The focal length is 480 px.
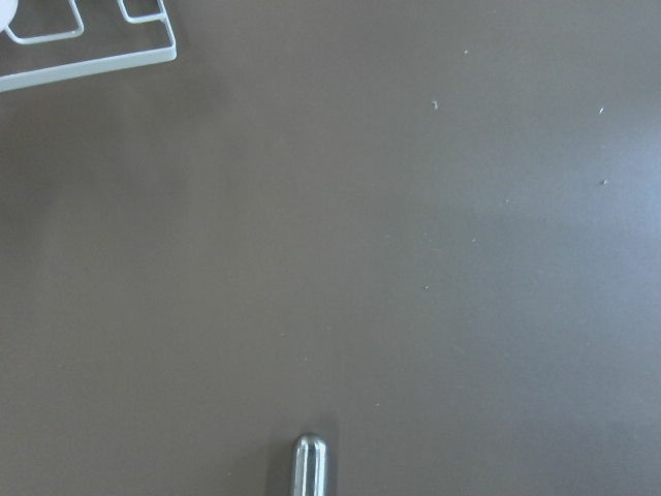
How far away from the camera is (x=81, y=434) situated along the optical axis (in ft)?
0.954

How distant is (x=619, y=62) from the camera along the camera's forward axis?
1.553 ft

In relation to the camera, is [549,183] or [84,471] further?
[549,183]

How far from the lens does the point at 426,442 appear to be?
0.348m

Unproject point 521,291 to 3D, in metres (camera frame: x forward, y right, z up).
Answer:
(0.393, 0.155, -0.034)

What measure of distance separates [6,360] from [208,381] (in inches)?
4.70

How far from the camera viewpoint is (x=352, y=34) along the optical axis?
0.396m

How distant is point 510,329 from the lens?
0.384 m

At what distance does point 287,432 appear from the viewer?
0.323 m

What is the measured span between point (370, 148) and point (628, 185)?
25.5 centimetres

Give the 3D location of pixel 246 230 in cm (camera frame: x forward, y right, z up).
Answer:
(34.1, -6.0, 1.4)

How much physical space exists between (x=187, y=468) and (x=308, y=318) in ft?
0.401

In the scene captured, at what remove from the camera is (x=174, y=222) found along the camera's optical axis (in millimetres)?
329

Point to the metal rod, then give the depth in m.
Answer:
(309, 465), 0.320 m

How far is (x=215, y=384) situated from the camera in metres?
0.316

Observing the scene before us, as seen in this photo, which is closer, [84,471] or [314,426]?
[84,471]

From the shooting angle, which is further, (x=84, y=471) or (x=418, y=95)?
(x=418, y=95)

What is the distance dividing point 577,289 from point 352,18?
0.975 ft
